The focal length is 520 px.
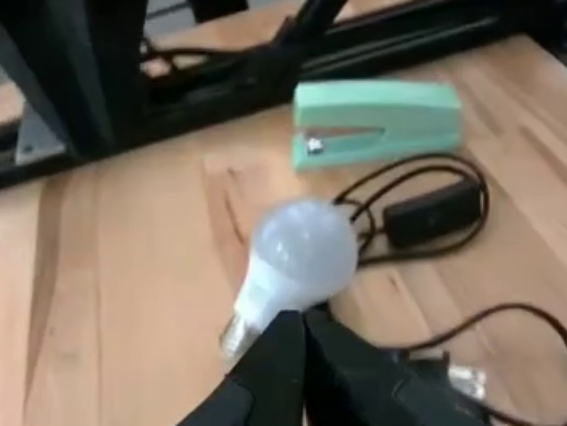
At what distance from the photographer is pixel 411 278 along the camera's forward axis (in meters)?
0.312

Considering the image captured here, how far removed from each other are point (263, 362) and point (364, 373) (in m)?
0.015

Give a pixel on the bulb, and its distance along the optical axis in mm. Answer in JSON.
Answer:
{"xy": [289, 263], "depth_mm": 261}

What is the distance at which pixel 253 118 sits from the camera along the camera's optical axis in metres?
0.441

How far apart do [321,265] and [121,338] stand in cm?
13.6

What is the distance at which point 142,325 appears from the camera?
0.315 metres

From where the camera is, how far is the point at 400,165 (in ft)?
1.239

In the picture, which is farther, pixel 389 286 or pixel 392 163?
pixel 392 163

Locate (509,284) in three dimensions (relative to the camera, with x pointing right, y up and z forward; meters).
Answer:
(0.128, -0.041, 0.300)

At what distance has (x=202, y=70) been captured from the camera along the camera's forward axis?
1.482 ft

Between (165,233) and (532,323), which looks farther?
(165,233)

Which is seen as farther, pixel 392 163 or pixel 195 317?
pixel 392 163

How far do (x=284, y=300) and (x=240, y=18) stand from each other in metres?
0.390

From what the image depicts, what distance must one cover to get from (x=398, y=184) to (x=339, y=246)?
113 mm

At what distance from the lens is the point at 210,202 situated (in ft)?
1.247

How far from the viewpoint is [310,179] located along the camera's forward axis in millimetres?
381

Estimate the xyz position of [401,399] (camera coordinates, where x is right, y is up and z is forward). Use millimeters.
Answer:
(15, -24, 67)

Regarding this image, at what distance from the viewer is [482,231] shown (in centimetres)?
32.8
